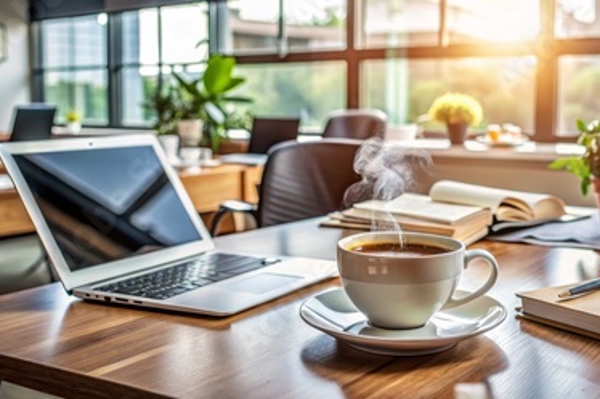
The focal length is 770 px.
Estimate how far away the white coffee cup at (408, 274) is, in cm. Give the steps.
Edges: (338, 275), (498, 275)
Actual size ≈ 16.5 cm
Apparent size = 498 - 338 = 160 px
Depth = focal length · actual size / apparent size = 770 · 16.5 / 160 = 79.4 cm
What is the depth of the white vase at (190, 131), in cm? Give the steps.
Edges: (190, 119), (190, 147)
Actual size ≈ 14.8 cm
Apparent size = 147 - 119 = 28 px
Depth = focal length · actual size / apparent size = 770 · 14.8 / 28 = 407.0 cm
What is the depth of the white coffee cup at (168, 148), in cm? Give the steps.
Edges: (161, 134), (174, 162)
Actual size ≈ 14.4 cm
Apparent size = √((174 - 161)² + (162 - 134)²) = 31 px
Depth = focal length · actual size / apparent size = 770 · 14.4 / 31 = 357.7 cm
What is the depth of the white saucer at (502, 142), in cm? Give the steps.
Edges: (476, 140), (527, 141)
Actual size ≈ 26.2 cm
Apparent size = √((527 - 476)² + (141 - 140)²) = 51 px
Depth = focal length · actual size / apparent size = 770 · 26.2 / 51 = 395.6 cm
